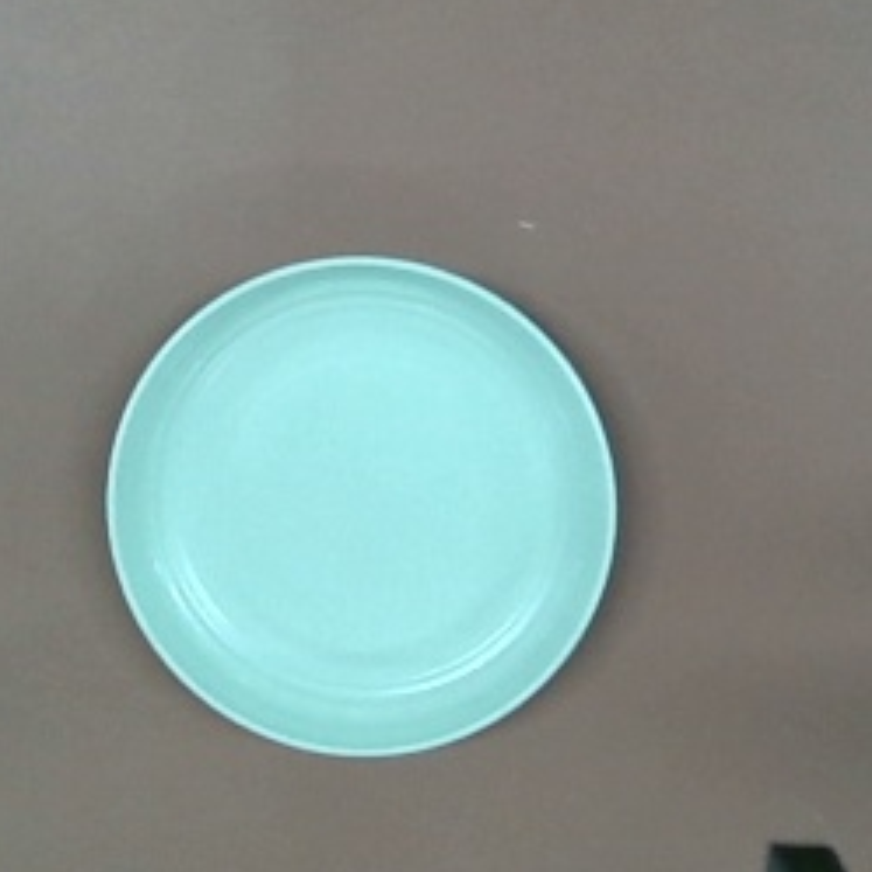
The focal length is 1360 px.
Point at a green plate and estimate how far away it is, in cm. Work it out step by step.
Location: (362, 506)
Endpoints: (106, 507), (618, 507)
Size in the image = 618 - 106 = 512 px
Physical size ≈ 20.0 cm
Depth = focal length · physical size / size in the image = 1360 · 20.0 / 512 = 53.1 cm
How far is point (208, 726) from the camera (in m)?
0.568
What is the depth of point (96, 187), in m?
0.542
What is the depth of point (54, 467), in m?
0.556
